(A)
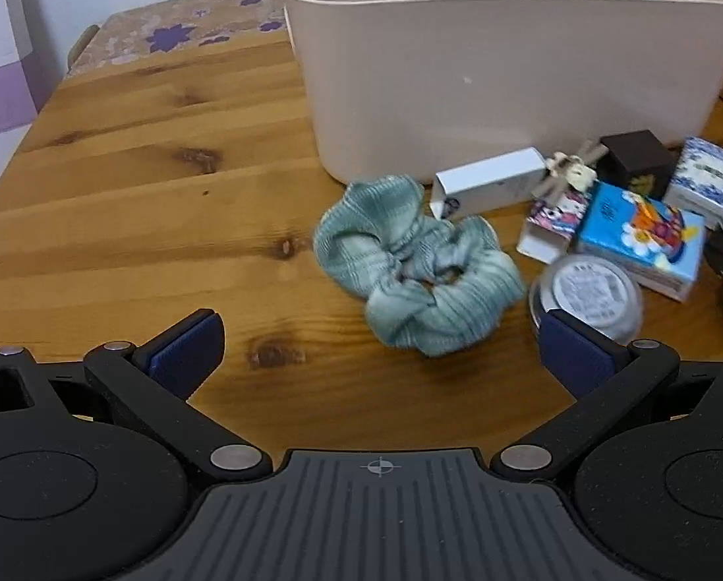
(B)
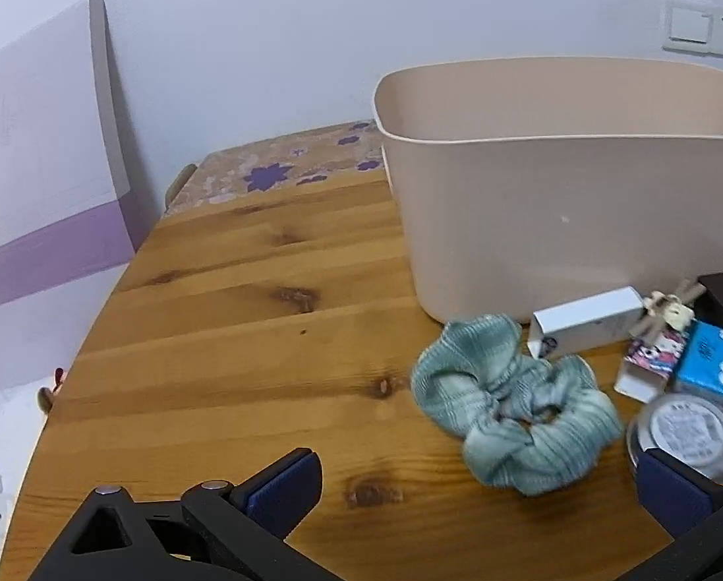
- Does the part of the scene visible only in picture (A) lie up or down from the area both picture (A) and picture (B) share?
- down
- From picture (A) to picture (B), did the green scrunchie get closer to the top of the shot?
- no
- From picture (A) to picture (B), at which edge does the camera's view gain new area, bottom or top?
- top
